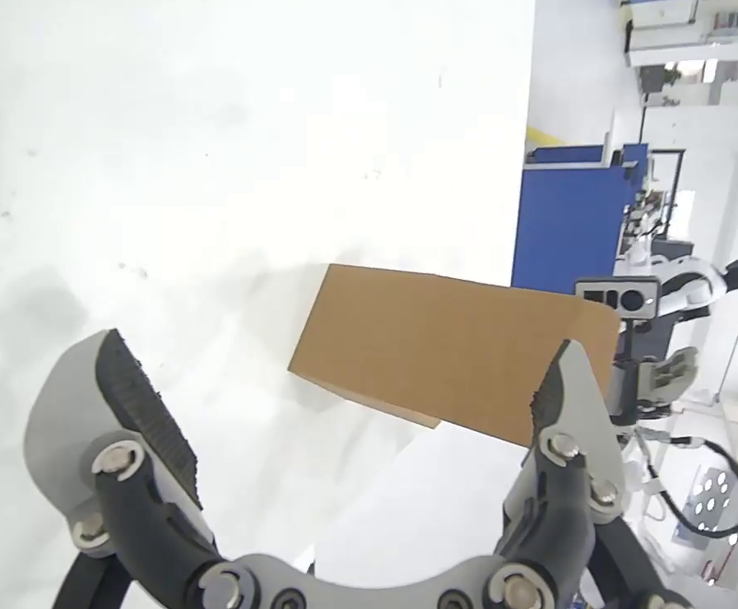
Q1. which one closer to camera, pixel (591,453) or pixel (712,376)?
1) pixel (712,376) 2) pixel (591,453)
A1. 2)

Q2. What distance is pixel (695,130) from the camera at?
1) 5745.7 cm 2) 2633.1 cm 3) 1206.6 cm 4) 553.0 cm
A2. 4)

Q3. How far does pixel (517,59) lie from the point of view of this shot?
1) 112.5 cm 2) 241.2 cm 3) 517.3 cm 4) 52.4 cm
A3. 4)

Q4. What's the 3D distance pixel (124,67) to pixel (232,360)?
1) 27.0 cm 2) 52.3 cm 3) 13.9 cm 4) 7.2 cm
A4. 3)

